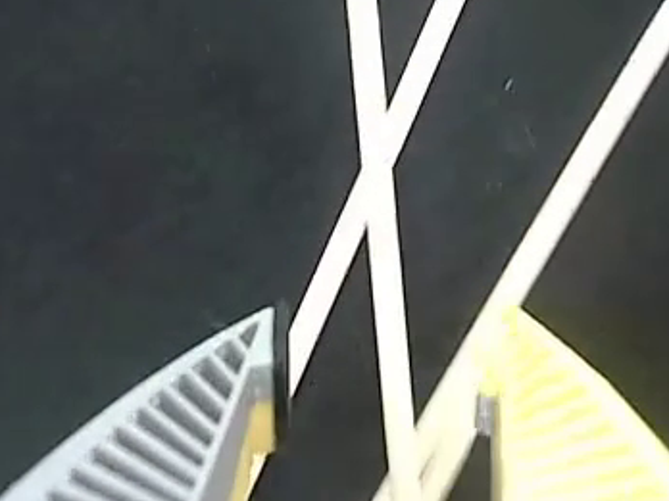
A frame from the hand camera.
Q: Depth estimate for the spot at (481, 288), please.
A: Approximately 18.3 centimeters.
Q: Depth estimate for the spot at (370, 367), please.
A: Approximately 18.1 centimeters.
Q: Depth estimate for the spot at (218, 396), please.
A: Approximately 11.3 centimeters.
Q: Depth estimate for the spot at (579, 419), please.
A: Approximately 10.9 centimeters.
Q: Depth estimate for the spot at (139, 39), please.
A: Approximately 18.0 centimeters.
